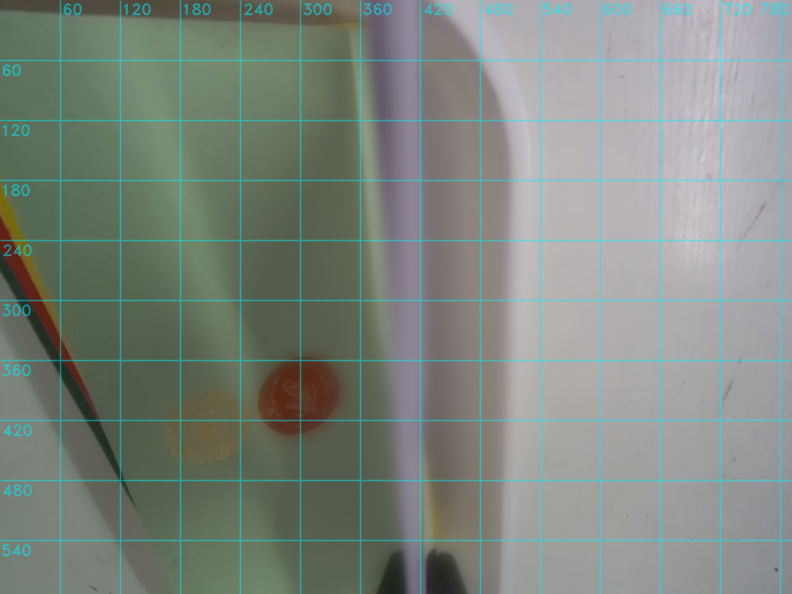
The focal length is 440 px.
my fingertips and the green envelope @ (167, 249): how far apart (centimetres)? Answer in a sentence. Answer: Right now, the green envelope @ (167, 249) is 10.1 cm from the gripper tips.
